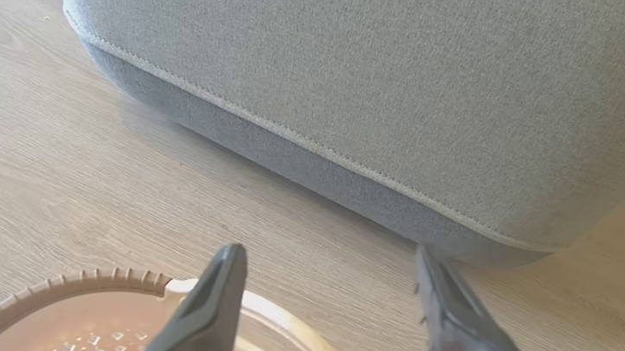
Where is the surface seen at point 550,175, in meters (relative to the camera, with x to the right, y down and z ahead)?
(0.183, -0.001, 0.314)

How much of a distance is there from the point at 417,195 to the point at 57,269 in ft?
1.071

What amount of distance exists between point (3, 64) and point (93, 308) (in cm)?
48.2

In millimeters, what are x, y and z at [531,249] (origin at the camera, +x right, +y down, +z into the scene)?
(199, 68, 369)

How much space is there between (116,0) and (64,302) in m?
0.284

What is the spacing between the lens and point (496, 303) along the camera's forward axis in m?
0.463

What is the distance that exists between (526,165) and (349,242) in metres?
0.222

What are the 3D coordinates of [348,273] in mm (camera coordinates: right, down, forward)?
(38, 106, 449)

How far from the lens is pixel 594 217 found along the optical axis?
347 millimetres

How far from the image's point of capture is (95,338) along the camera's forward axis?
0.242 m

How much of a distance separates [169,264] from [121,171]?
0.447 ft

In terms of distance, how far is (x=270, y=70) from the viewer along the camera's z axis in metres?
0.369

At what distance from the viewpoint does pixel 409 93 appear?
32.5 centimetres

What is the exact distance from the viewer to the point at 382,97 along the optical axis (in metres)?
0.337

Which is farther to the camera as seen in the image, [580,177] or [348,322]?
[348,322]

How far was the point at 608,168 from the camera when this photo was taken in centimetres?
30.3

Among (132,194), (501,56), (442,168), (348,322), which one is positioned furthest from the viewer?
(132,194)

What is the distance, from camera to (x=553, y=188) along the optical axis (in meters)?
0.320

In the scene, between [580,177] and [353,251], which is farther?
[353,251]

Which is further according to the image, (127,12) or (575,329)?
(575,329)

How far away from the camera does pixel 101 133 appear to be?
518 mm

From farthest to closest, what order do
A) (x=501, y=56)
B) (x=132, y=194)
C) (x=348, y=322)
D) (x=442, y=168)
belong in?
(x=132, y=194), (x=348, y=322), (x=442, y=168), (x=501, y=56)

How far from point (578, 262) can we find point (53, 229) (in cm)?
62.2
